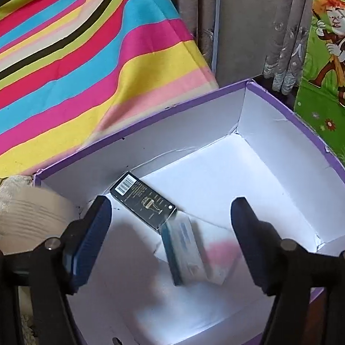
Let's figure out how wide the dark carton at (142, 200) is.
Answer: 0.038 meters.
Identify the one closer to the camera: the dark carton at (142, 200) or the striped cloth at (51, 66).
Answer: The dark carton.
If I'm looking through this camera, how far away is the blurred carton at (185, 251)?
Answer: 0.234 meters.
